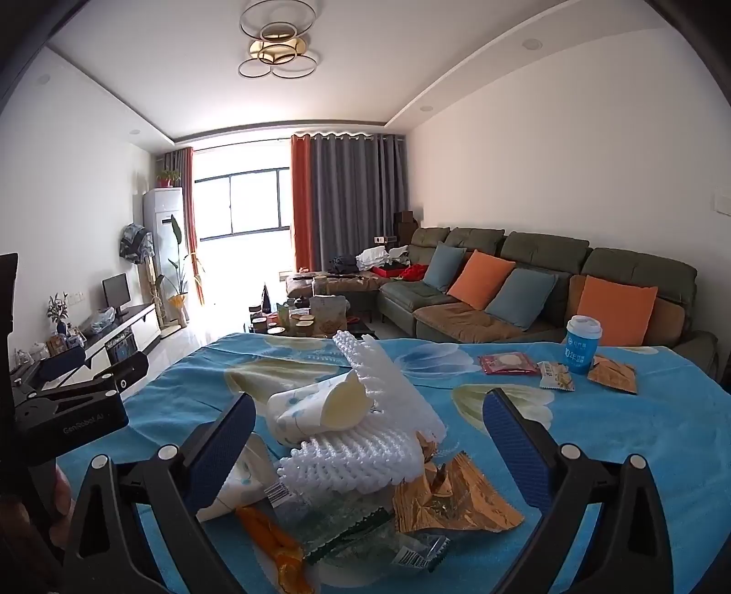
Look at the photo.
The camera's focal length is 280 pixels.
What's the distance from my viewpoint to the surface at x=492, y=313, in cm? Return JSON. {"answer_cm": 157.2}
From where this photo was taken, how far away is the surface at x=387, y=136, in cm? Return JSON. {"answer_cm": 343.6}
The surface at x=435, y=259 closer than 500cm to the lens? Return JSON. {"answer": true}
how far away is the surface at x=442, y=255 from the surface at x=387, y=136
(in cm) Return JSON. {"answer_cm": 242.0}
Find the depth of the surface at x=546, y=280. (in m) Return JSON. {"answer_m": 1.309}
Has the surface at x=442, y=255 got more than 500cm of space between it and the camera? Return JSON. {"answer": false}
